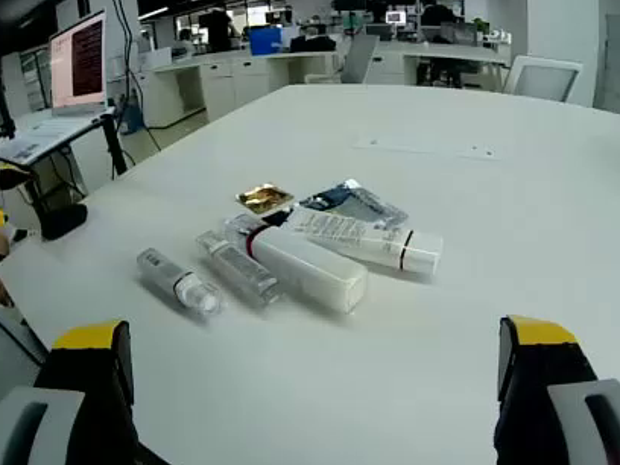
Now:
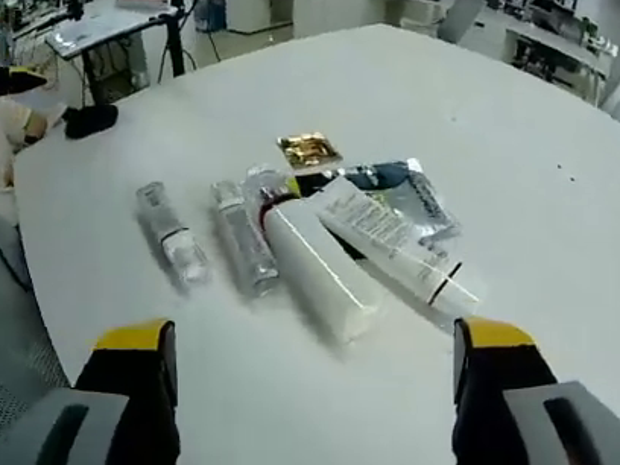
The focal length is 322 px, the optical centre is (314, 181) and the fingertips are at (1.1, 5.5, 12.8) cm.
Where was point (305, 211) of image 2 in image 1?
[280, 235]
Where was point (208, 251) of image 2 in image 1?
[214, 284]
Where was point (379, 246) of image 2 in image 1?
[346, 240]
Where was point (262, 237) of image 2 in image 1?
[254, 260]
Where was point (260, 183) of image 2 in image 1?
[237, 226]
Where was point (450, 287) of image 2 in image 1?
[412, 252]
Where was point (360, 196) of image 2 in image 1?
[319, 214]
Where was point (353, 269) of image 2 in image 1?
[333, 260]
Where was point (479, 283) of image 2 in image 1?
[435, 240]
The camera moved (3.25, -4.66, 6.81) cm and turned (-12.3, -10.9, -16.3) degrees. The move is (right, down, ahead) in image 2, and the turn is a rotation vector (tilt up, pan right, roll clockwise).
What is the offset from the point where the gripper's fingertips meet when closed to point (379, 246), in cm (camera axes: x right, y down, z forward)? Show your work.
Match in image 1: (346, 240)
Lens distortion: small
Corrected for the turn = (346, 240) rotated by (12.3, 10.9, 16.3) degrees = (399, 187)
Parallax in y = 187 − 246 = -59 px
Pixels from centre = 187 − 181 = 6 px
Depth = (focal length × move down − pixels from centre × move ahead) / parallax = (322 × (-4.66) − 6 × 6.81) / (-59) = (-1500.52 − 40.86) / (-59) = -1541.38 / (-59) = 26.1 cm
Right of the camera ≈ 5.4 cm
Down from the camera ≈ 5.5 cm
Offset = (right, down, depth) − fingertips = (5.4, 5.5, 26.1) − (1.1, 5.5, 12.8) = (4.3, 0.0, 13.3) cm
Between the fingers? no
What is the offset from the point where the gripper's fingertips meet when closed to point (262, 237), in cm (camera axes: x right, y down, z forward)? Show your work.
Match in image 1: (254, 260)
Lens distortion: small
Corrected for the turn = (254, 260) rotated by (12.3, 10.9, 16.3) degrees = (307, 179)
Parallax in y = 179 − 237 = -58 px
Pixels from centre = 179 − 181 = -2 px
Depth = (focal length × move down − pixels from centre × move ahead) / parallax = (322 × (-4.66) − (-2) × 6.81) / (-58) = (-1500.52 − (-13.62)) / (-58) = -1486.9 / (-58) = 25.6 cm
Right of the camera ≈ -4.3 cm
Down from the camera ≈ 4.6 cm
Offset = (right, down, depth) − fingertips = (-4.3, 4.6, 25.6) − (1.1, 5.5, 12.8) = (-5.4, -0.9, 12.8) cm
Between the fingers? no
